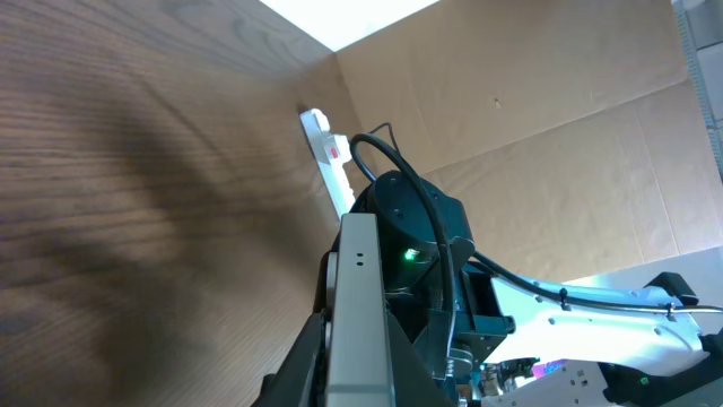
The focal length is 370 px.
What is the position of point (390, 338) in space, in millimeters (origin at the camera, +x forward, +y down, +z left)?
(78, 29, -6)

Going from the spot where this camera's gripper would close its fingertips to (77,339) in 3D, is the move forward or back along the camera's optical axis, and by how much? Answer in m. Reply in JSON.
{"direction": "forward", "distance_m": 0.114}

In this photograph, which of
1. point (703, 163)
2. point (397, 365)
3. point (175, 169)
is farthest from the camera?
point (703, 163)

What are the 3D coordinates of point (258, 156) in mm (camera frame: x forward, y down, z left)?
(465, -60, 134)

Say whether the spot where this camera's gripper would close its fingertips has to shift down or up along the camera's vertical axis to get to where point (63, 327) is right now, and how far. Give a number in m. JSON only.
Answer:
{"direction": "down", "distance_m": 0.036}

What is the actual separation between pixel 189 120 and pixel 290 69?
0.358 m

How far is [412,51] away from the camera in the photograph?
0.984 m

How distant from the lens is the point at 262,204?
441 mm

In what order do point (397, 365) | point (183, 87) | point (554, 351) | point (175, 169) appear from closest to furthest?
1. point (397, 365)
2. point (554, 351)
3. point (175, 169)
4. point (183, 87)

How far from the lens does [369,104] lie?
1043 mm

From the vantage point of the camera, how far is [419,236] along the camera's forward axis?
194 millimetres

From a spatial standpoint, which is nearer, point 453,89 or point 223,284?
point 223,284

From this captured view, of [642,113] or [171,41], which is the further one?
[642,113]

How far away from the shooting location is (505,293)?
0.287m

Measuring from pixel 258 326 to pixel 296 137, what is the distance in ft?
1.096

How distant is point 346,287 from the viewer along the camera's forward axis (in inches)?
3.61

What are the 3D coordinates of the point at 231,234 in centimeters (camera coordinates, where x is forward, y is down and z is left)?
(36.8, 3.1, 13.4)

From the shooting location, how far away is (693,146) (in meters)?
0.846

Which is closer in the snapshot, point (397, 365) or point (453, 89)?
point (397, 365)

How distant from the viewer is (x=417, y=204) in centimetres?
21.5

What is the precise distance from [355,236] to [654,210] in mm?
1055

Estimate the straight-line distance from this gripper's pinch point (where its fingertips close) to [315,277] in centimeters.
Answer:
42.5

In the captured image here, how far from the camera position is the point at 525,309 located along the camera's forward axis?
0.282m

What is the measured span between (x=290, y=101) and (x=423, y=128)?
485 millimetres

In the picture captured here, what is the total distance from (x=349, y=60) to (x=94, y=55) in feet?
2.701

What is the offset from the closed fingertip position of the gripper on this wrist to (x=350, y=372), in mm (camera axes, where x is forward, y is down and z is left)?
(-30, -3, 1)

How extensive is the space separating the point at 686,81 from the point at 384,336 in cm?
109.0
